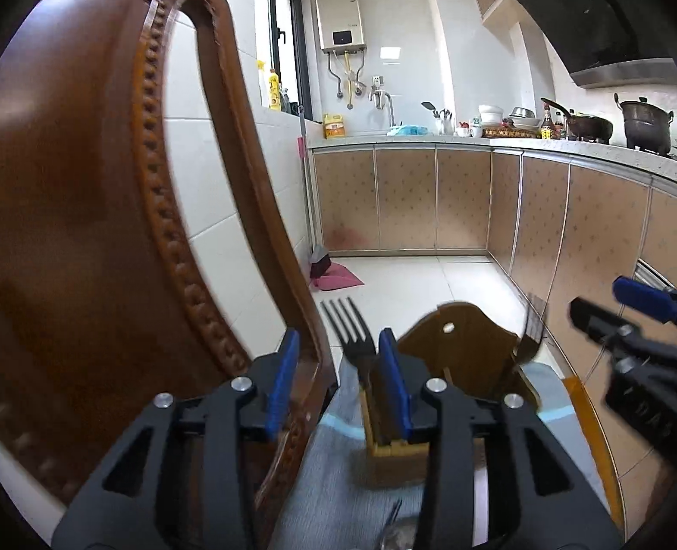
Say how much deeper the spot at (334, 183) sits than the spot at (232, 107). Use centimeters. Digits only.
141.8

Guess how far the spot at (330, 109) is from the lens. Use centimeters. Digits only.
180.2

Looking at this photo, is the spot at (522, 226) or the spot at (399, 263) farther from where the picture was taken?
spot at (399, 263)

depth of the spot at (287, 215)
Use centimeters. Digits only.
115.3

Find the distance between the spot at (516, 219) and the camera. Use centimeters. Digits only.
112.9

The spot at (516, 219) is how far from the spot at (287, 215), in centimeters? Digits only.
115.1

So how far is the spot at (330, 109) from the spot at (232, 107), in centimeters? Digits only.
198.8

